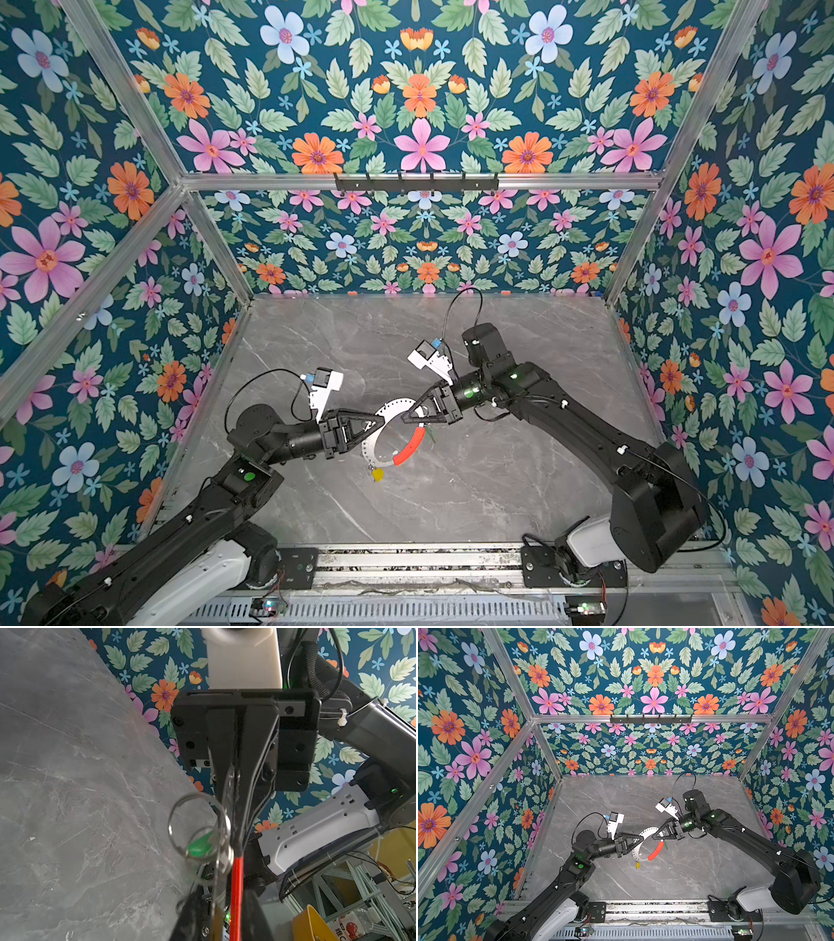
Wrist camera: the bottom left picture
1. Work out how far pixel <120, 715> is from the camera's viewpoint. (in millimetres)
628 millimetres.
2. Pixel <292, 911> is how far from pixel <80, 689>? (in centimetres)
79.9 centimetres.
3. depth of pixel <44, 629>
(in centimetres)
56.2 centimetres.
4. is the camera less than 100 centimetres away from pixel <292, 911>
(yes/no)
Yes.
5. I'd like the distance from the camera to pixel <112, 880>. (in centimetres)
39.0 centimetres.
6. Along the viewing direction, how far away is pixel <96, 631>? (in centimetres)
74.3 centimetres.
